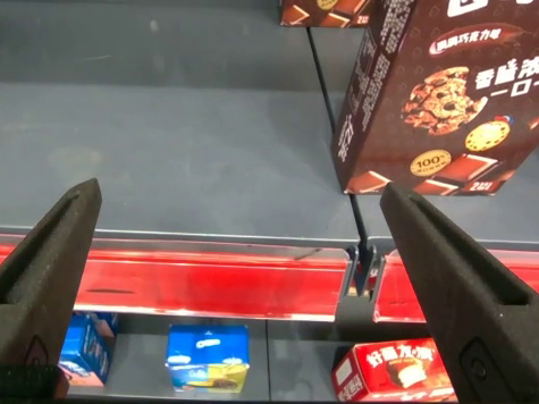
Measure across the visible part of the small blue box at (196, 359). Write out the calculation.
Real size ≈ 9.8 cm
Edges: (166, 359), (249, 359)
Size in the image = 249 - 166 = 83 px
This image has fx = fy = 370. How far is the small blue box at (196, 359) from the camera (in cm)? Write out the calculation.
Distance from the camera = focal length · real size / size in the image = 370 · 9.8 / 83 = 43.7 cm
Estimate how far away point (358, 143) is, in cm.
19.4
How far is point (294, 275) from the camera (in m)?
0.20
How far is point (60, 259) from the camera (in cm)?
9.1
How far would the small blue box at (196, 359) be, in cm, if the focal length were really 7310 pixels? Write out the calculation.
Distance from the camera = focal length · real size / size in the image = 7310 · 9.8 / 83 = 863.1 cm
